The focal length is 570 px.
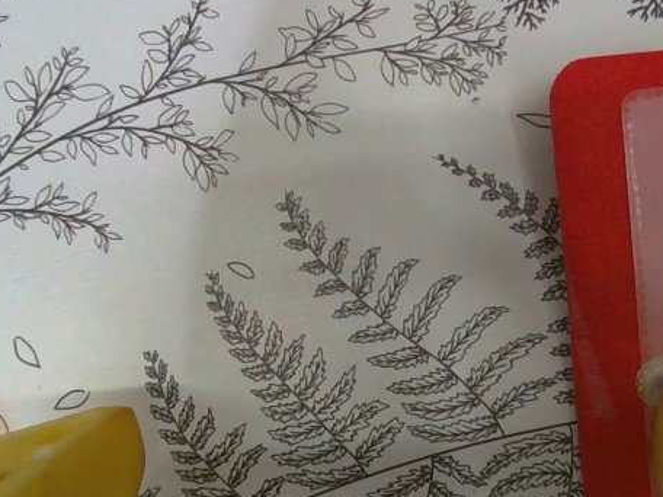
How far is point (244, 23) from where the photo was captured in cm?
10.5

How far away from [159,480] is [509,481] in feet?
0.20

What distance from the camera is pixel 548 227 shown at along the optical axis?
0.10 meters

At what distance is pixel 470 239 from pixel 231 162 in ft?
0.15

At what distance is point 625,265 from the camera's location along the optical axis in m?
0.09

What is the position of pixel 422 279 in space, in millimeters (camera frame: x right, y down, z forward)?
(16, 5, 99)

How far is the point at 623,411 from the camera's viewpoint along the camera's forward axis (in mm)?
91

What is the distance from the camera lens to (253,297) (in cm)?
10.4

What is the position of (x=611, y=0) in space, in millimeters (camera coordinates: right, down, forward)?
(50, -45, 95)

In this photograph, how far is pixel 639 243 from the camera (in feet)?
0.29

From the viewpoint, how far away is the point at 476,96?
0.323 feet

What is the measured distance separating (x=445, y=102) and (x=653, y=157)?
36mm

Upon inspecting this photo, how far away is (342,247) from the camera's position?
10.2 centimetres

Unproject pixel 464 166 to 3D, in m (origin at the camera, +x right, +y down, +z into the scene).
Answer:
(0.024, -0.015, 0.099)

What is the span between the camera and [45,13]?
0.11 metres

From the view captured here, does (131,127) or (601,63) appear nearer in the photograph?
(601,63)

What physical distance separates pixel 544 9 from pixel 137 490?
0.11 m

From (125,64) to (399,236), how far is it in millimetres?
60

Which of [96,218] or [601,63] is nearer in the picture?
[601,63]

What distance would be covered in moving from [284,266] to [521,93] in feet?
0.17
